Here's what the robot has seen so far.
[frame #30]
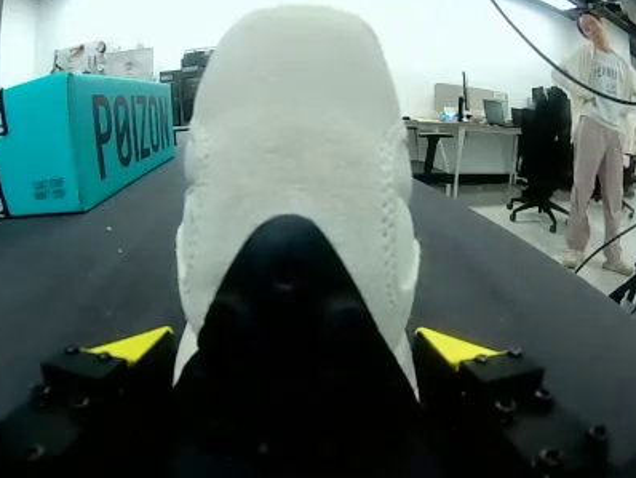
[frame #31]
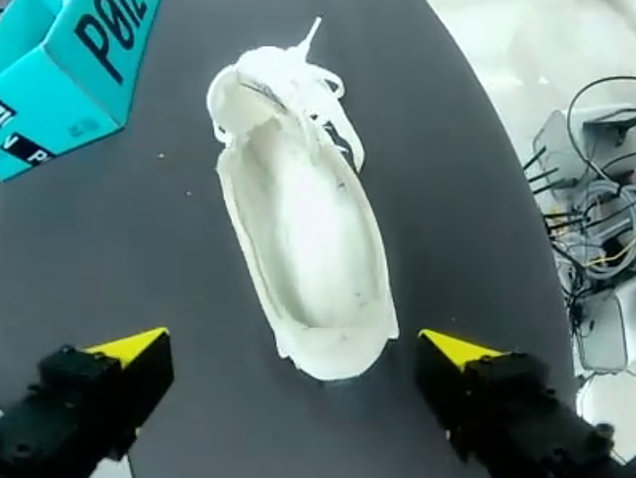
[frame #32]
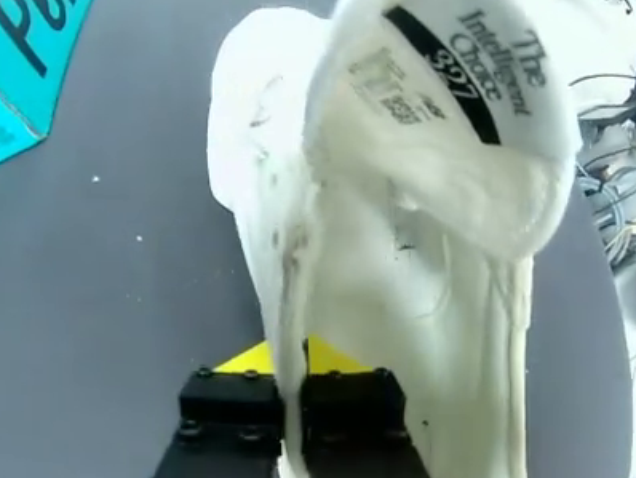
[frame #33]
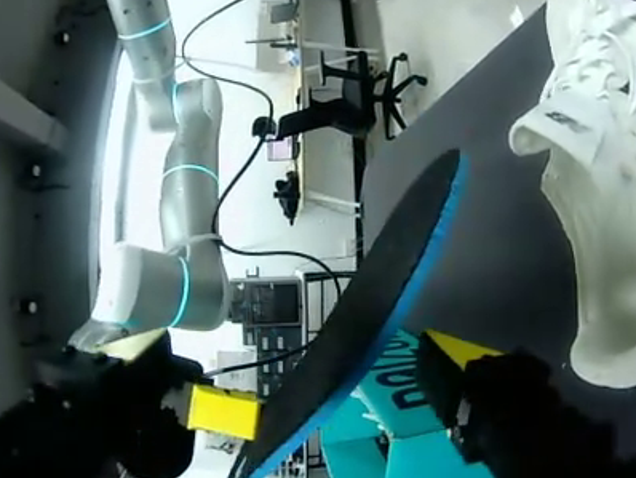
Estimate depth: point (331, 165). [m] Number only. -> 3.3
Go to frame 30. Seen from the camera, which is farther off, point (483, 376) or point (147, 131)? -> point (147, 131)
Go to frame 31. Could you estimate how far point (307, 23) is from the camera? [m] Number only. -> 0.4
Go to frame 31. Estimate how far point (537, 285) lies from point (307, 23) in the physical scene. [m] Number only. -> 0.4
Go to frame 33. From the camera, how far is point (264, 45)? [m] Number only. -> 3.0
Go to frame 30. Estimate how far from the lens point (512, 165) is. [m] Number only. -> 3.4
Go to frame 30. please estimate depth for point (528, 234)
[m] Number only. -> 2.2
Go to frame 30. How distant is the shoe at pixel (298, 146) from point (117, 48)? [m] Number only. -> 3.5
